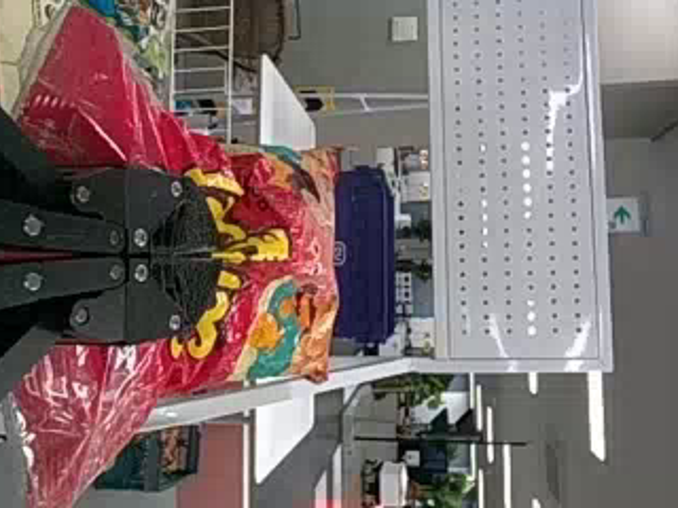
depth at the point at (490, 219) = 50.5 cm
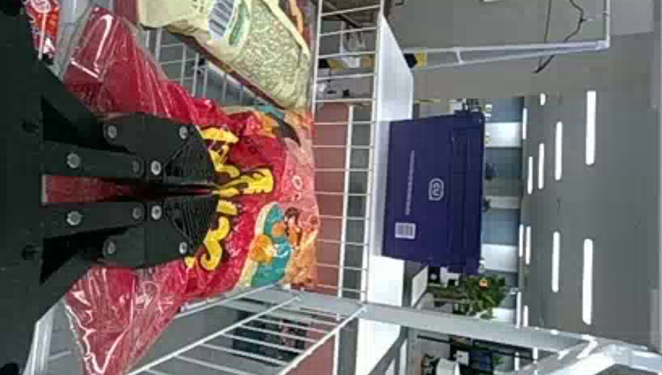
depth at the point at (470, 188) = 112.9 cm
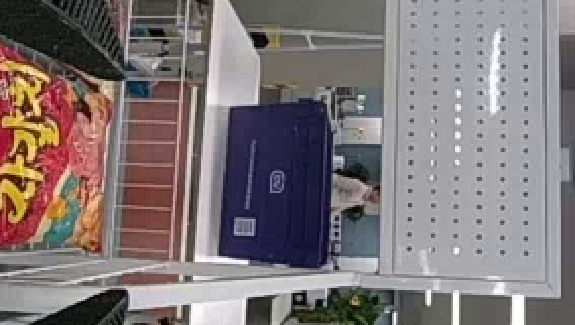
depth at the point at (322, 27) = 231.6 cm
